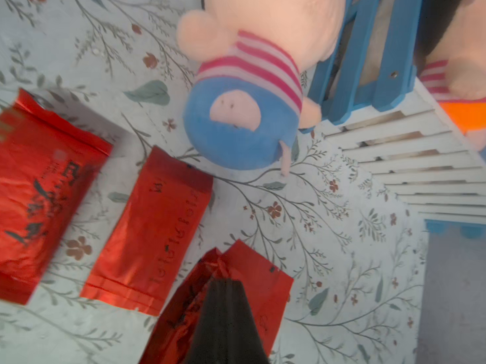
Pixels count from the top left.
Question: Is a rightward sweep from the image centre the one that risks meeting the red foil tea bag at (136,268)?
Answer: No

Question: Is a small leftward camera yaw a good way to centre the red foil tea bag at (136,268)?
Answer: Yes

